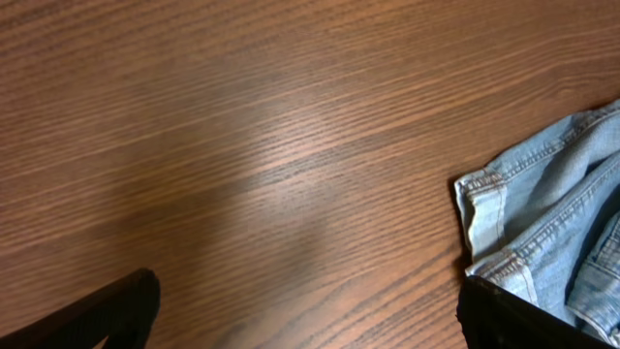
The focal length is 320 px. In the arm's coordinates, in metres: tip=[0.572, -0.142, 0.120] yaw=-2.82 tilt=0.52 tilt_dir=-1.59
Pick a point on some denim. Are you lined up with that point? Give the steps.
Denim: pixel (539, 200)
Going straight down, the gripper lands at: (275, 229)
Offset right in the picture ≈ 0.206 m
Offset up in the picture ≈ 0.021 m
Picture right, in the arm's axes = (cos(yaw), sin(yaw)) = (cos(-2.82), sin(-2.82)) = (-0.949, -0.316)
Picture up, in the arm's axes = (-sin(yaw), cos(yaw)) = (0.316, -0.949)
Move = offset right · picture right + offset up · picture up = 0.206 · (-0.949, -0.316) + 0.021 · (0.316, -0.949) = (-0.189, -0.085) m
Goal = tip + move = (0.572, -0.142) + (-0.189, -0.085) = (0.383, -0.227) m
Length of the move = √((-0.189)² + (-0.085)²) = 0.207 m
Lined up (within 0.02 m)? 0.207 ≥ 0.02, so no
